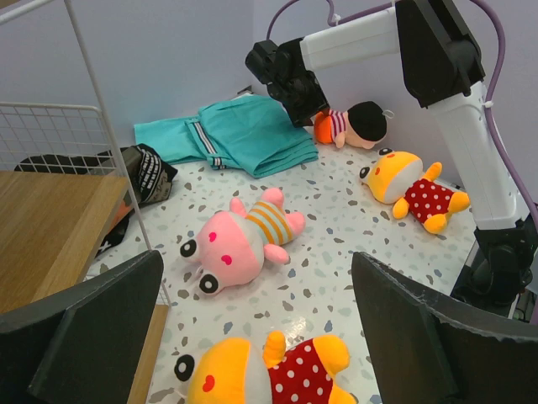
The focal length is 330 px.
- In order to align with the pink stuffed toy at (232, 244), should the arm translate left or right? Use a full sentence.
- To center on the pink stuffed toy at (232, 244), the arm must translate left.
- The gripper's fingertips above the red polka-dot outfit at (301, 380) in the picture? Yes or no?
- Yes.
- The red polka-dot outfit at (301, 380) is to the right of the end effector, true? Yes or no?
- yes
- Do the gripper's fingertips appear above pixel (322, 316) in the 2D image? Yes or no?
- Yes.
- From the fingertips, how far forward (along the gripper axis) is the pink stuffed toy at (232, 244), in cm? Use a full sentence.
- To be level with the pink stuffed toy at (232, 244), the gripper must still advance 19.1 cm.
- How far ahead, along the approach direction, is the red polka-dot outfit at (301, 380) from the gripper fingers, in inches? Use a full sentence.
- Only counting the approach direction, the red polka-dot outfit at (301, 380) is forward of the fingertip plane by 0.6 in.
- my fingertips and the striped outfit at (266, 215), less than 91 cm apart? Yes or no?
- yes
